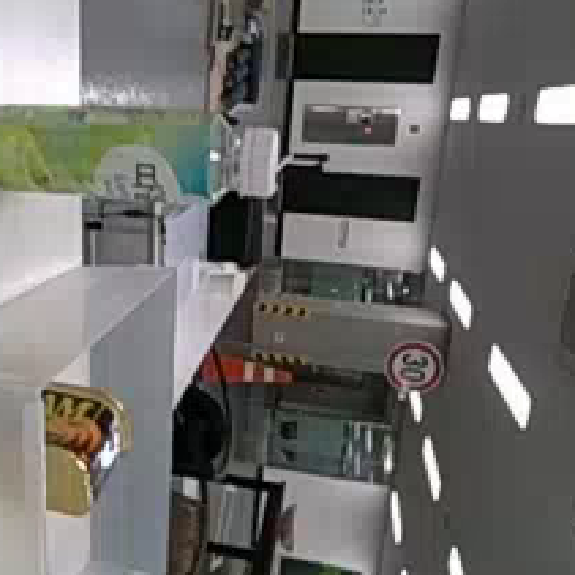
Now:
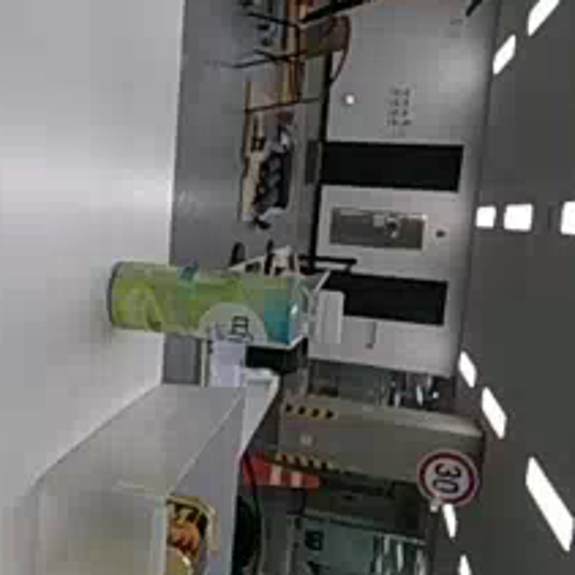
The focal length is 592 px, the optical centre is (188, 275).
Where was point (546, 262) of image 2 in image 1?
[518, 153]
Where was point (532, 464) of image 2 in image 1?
[495, 351]
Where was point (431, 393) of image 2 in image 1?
[402, 289]
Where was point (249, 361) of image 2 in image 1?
[210, 254]
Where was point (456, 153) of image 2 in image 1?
[432, 43]
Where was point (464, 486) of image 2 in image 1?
[430, 374]
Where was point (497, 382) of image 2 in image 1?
[464, 274]
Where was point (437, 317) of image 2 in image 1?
[409, 213]
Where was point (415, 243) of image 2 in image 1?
[389, 139]
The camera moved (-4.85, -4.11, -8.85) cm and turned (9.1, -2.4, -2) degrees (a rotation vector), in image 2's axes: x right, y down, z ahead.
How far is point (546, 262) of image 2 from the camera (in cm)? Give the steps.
In image 1: (518, 153)
Lens distortion: small
Without the rotation = (518, 153) rotated by (-9.1, 2.4, 2) degrees = (547, 259)
Parallax in y = 259 - 262 = -3 px, too small to triangulate
Estimated depth ≈ 520.4 cm
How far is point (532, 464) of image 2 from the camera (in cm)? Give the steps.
In image 1: (495, 351)
Lens distortion: small
Without the rotation = (495, 351) rotated by (-9.1, 2.4, 2) degrees = (534, 464)
Parallax in x = 534 - 532 = 2 px, too small to triangulate
Estimated depth ≈ 508.8 cm
